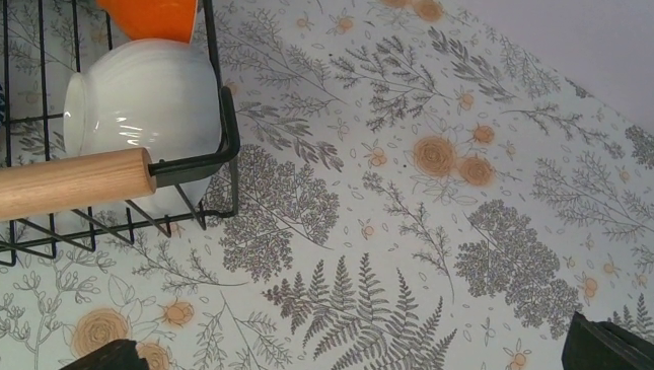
| distance camera to pixel (38, 268) (m) | 0.331 |
| closer one (pixel (534, 165), pixel (634, 369)) | pixel (634, 369) |
| viewer distance to pixel (586, 132) (m) | 0.417 |
